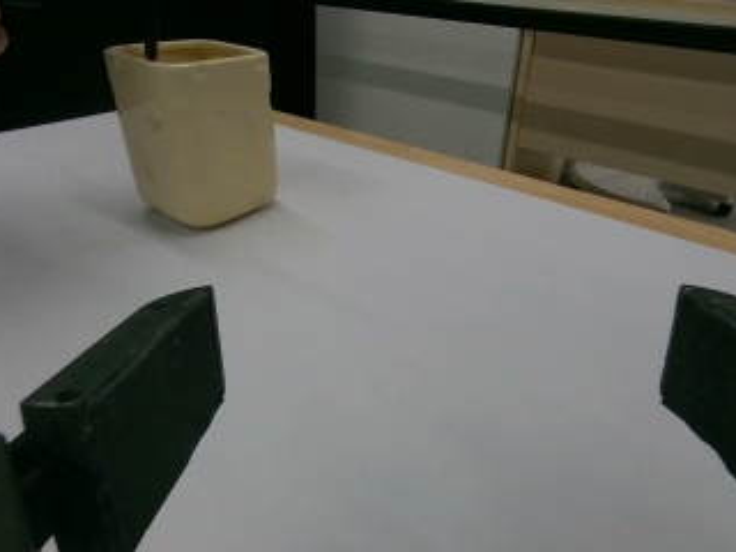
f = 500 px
Q: For my lab report, what is the width of the cup at x=192, y=97?
A: roughly 9.7 centimetres
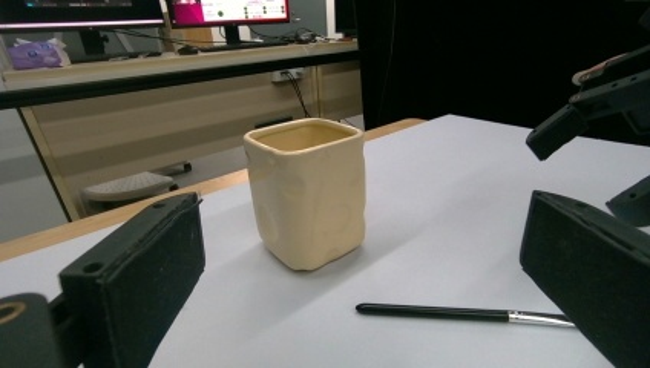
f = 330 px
Q: For my lab report, what is the width of the beige square cup at x=305, y=151?
A: roughly 9.3 centimetres
